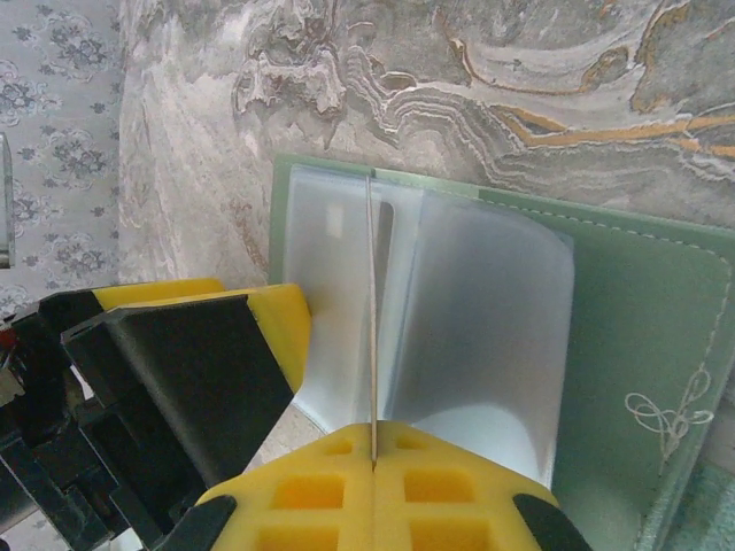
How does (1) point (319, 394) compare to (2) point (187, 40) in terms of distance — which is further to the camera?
(2) point (187, 40)

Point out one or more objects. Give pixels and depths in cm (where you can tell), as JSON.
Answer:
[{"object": "thin credit card", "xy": [372, 299]}, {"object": "card holder", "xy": [642, 311], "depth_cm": 8.9}]

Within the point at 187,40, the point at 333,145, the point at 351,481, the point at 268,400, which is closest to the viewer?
the point at 351,481

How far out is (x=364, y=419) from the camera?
0.509 ft

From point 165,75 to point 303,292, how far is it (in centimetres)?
24.9

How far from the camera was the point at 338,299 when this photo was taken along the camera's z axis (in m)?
0.16

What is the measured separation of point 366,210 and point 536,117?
0.193ft

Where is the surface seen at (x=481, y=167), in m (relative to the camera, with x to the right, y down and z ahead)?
(0.030, -0.029, 0.117)

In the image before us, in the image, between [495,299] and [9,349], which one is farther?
[9,349]

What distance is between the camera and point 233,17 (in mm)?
232

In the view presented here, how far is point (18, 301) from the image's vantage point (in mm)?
497

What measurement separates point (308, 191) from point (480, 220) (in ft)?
0.27

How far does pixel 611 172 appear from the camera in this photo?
92 millimetres

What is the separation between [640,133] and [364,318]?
9.3cm

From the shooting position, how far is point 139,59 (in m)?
0.39

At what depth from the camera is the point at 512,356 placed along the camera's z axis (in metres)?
0.11

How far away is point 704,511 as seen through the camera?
8.2 centimetres

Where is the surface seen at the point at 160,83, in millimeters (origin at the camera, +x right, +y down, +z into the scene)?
(-160, -148, 342)
